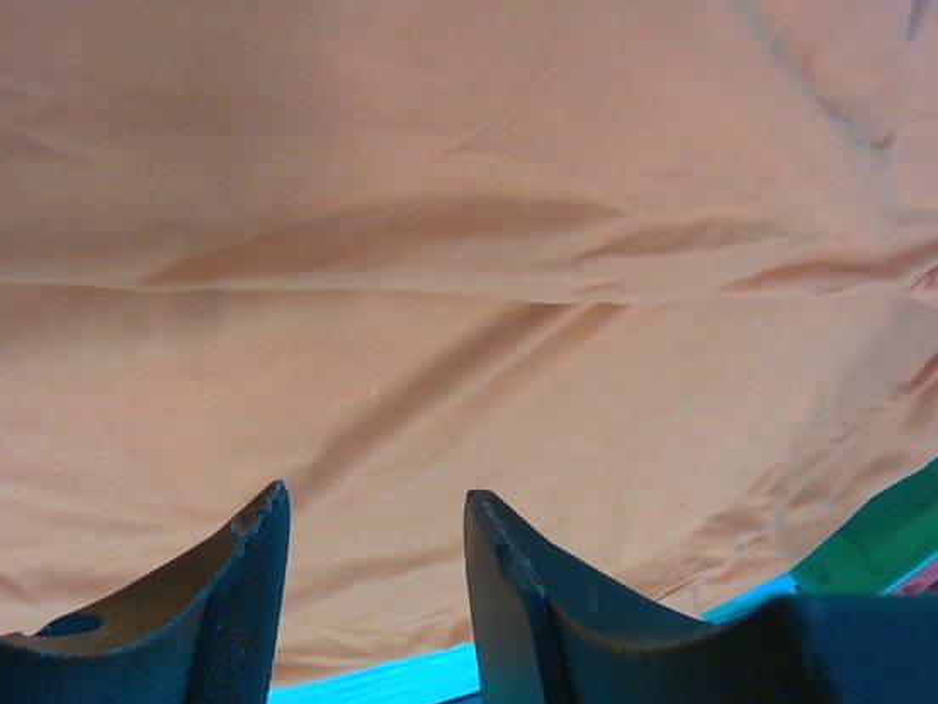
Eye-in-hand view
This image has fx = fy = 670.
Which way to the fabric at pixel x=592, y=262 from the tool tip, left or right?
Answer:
right
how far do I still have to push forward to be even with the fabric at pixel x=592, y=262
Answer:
9.5 cm
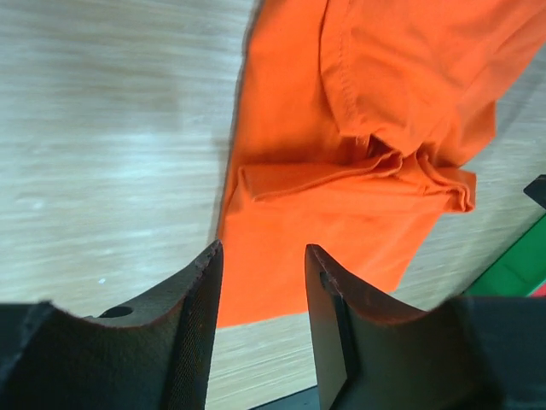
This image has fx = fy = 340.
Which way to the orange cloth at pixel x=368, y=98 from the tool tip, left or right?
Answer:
right
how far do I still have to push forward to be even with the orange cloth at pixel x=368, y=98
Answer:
9.6 cm
